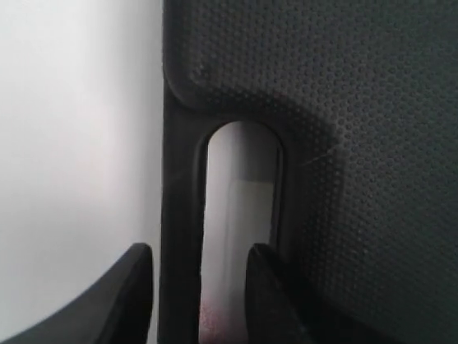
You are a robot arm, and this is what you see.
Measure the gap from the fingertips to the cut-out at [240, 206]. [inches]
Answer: roughly 2.1 in
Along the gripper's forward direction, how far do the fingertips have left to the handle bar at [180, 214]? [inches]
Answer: roughly 0.3 in
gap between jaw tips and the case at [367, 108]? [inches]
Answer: roughly 2.7 in
